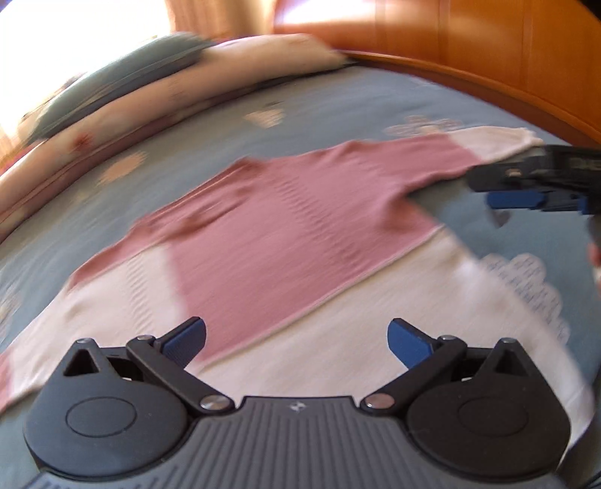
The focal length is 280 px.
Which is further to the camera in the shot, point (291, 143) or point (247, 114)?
point (247, 114)

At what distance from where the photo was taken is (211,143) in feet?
1.835

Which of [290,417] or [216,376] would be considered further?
[216,376]

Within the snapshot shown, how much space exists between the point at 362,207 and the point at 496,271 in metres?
0.170

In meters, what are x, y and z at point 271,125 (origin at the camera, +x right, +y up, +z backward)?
(-0.057, 0.277, -0.559)

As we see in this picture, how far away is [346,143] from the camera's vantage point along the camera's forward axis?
0.414 metres

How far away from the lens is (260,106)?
2.210 ft

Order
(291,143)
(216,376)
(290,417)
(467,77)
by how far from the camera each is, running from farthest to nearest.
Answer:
(467,77)
(291,143)
(216,376)
(290,417)

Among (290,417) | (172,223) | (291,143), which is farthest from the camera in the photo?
(291,143)

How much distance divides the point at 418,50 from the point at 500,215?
0.698 metres

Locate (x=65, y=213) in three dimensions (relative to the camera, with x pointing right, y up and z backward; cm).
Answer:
(-58.3, 10.2, -52.0)

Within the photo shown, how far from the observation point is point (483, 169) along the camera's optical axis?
13.8cm

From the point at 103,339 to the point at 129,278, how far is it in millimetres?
91

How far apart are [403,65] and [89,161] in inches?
40.97

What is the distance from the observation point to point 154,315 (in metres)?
0.272

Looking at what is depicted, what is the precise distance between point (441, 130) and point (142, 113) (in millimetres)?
780

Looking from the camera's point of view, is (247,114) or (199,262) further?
(247,114)

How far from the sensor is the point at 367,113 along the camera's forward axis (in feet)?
1.756

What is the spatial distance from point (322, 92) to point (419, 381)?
0.778m

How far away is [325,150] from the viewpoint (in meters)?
0.424

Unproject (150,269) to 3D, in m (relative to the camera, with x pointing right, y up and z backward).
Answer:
(-0.186, -0.019, -0.321)

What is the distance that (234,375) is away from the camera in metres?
0.215

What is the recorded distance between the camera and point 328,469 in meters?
0.040
